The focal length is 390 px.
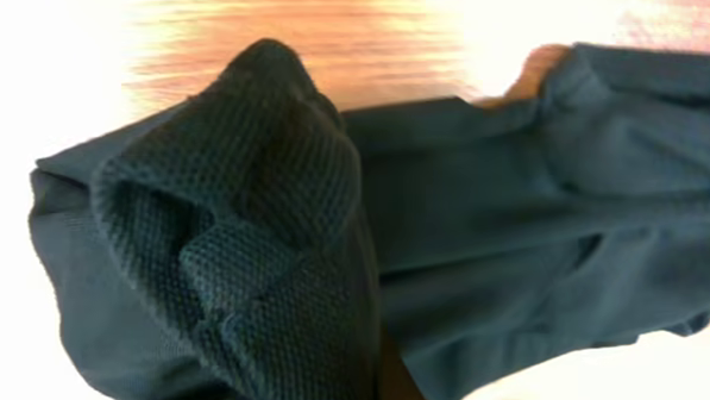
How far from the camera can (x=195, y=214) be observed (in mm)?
65

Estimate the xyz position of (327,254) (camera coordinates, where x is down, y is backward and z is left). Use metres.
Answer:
(0.010, -0.070, 0.005)

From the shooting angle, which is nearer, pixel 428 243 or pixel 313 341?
pixel 313 341

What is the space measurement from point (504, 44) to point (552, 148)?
0.061 meters

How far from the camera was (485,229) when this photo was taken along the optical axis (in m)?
0.203

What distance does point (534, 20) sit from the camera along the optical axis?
211mm

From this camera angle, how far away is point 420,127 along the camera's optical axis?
190 millimetres

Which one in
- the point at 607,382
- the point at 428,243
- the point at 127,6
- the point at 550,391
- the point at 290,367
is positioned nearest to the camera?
the point at 290,367

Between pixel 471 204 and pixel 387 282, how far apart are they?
6.1 centimetres

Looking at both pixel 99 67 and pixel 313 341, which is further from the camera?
pixel 99 67

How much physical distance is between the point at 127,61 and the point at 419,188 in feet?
0.460

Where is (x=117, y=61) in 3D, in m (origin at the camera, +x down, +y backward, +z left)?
(-0.055, -0.151, 0.094)

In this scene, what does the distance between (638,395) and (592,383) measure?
0.063 meters

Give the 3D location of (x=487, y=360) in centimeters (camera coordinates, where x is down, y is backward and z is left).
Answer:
(9.8, -23.6, -8.1)

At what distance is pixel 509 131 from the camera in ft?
0.675

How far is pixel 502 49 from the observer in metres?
0.208

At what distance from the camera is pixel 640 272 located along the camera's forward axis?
22.5 cm

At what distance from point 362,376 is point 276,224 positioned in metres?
0.030

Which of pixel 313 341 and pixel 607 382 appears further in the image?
pixel 607 382

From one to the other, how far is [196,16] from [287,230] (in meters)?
0.132

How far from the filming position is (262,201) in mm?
65

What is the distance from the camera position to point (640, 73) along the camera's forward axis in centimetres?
21.3

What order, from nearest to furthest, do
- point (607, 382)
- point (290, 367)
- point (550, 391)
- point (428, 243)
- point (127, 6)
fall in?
point (290, 367) → point (127, 6) → point (428, 243) → point (550, 391) → point (607, 382)
